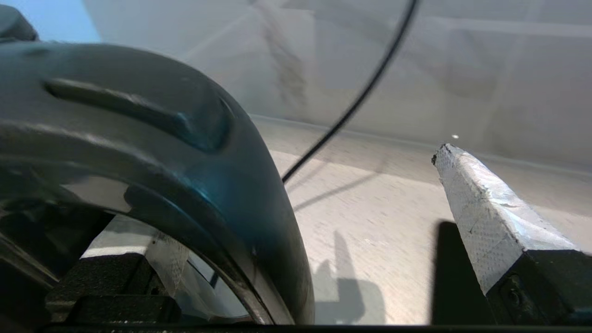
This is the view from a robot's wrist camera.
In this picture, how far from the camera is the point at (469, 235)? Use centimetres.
about 9.7cm
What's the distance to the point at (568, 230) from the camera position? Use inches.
about 11.9in
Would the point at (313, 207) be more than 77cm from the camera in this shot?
no
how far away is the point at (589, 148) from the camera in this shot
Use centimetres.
about 29.3cm
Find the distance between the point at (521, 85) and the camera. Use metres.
about 0.278m
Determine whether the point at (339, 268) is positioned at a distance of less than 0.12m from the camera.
no
